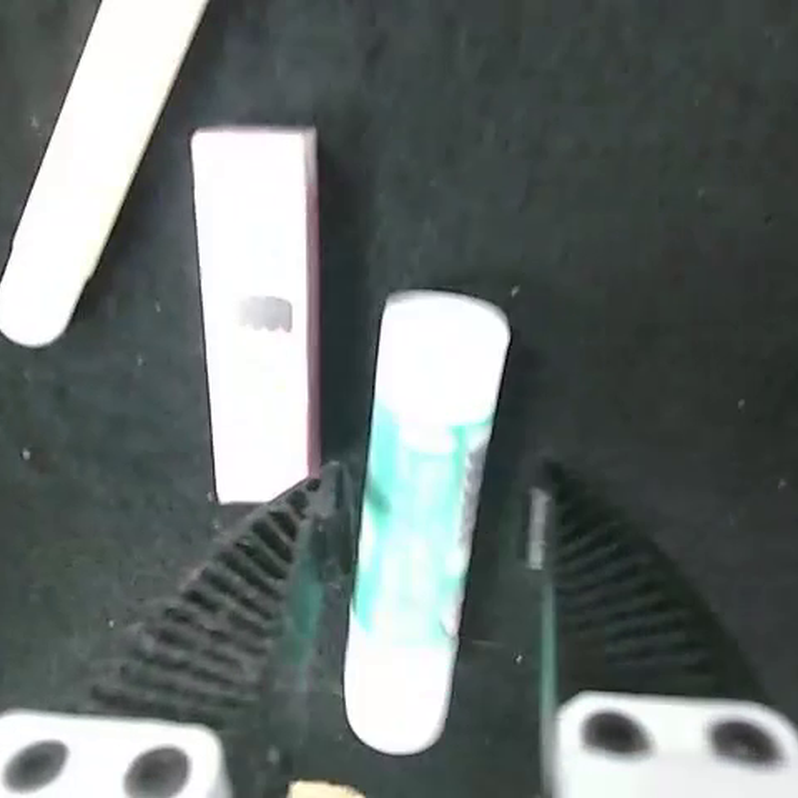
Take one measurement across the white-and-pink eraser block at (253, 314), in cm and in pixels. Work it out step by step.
Real span ≈ 1.8 cm
Edges: (203, 315), (316, 313)
Span in the image = √((316 − 203)² + (315 − 313)²) = 113 px
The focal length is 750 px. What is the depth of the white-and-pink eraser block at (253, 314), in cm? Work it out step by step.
Distance from the camera = focal length × real span / span in the image = 750 × 1.8 / 113 = 11.9 cm
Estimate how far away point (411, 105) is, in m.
0.122
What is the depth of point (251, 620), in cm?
9.6
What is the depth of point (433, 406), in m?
0.121
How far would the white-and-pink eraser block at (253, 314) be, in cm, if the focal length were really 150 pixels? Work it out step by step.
Distance from the camera = focal length × real span / span in the image = 150 × 1.8 / 113 = 2.4 cm
